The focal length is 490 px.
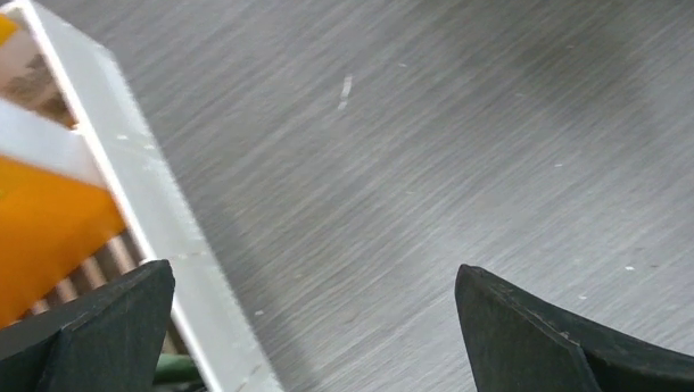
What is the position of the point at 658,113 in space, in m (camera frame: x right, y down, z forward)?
(0.198, -0.053, 0.325)

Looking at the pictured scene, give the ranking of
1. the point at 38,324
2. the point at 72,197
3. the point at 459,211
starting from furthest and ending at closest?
the point at 459,211 > the point at 72,197 > the point at 38,324

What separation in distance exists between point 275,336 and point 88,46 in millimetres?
227

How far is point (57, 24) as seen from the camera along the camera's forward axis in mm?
279

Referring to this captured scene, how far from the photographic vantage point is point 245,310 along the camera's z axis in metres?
0.329

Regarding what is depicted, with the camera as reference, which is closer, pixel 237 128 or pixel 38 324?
pixel 38 324

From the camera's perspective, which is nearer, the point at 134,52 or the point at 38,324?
the point at 38,324

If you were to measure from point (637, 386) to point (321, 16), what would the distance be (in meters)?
0.317

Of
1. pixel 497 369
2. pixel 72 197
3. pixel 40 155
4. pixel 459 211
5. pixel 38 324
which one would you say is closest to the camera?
pixel 38 324

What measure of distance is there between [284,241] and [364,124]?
0.313 feet

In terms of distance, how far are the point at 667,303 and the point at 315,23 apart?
292 millimetres

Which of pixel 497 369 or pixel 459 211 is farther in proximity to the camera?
pixel 459 211

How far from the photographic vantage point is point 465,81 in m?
0.332

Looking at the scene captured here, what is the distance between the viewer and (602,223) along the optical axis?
322 millimetres

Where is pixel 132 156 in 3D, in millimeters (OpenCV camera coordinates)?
(-129, -24, 288)

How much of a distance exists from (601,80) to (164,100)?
0.963 ft

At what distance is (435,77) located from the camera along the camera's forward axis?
334 mm

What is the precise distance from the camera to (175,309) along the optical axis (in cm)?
24.2

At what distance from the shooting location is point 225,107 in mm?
340

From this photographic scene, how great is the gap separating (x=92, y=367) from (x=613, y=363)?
9.4 centimetres

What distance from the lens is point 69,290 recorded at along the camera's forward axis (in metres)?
0.332

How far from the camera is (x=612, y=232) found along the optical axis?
1.052 ft

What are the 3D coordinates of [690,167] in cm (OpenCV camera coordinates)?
(21.7, -1.8, 32.1)
